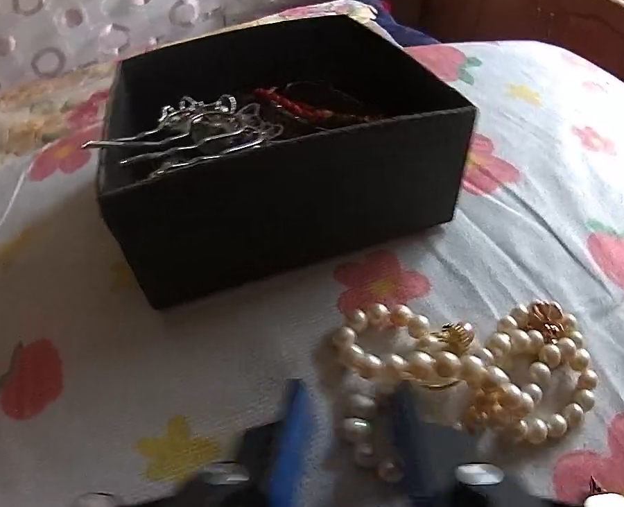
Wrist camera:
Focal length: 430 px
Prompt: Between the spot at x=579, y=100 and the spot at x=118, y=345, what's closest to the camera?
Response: the spot at x=118, y=345

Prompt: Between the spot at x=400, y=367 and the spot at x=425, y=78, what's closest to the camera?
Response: the spot at x=400, y=367

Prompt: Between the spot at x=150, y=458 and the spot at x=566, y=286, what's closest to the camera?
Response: the spot at x=150, y=458

